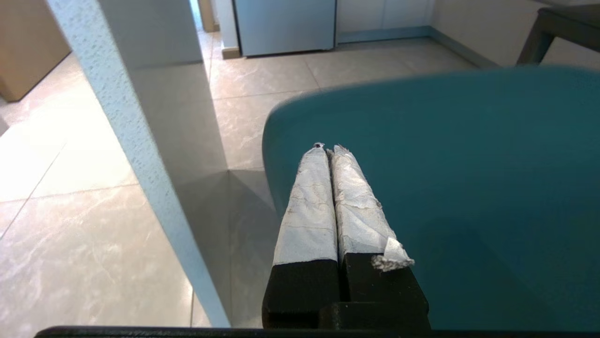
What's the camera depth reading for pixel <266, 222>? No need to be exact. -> about 1.0 metres
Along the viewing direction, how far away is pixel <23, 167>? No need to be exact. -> about 1.2 metres
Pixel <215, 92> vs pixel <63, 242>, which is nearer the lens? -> pixel <63, 242>
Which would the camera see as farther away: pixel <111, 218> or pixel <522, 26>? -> pixel <522, 26>
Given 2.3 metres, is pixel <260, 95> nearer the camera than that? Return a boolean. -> true
